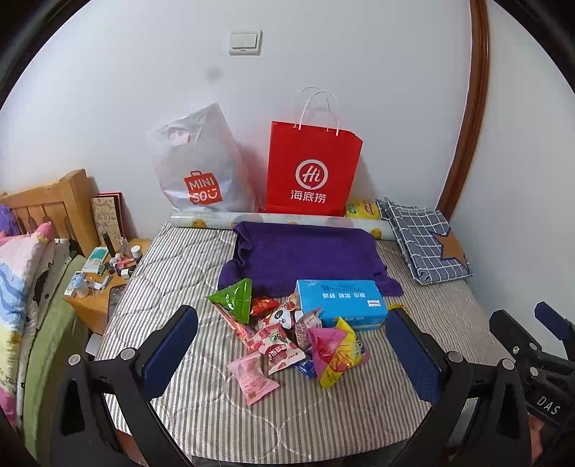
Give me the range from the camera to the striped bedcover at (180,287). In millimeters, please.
403 mm
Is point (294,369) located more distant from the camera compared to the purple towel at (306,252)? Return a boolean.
false
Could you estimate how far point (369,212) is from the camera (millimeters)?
681 mm
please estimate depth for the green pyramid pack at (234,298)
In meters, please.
0.343 m
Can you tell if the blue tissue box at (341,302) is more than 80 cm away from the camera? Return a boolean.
false
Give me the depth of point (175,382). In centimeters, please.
25.3 cm
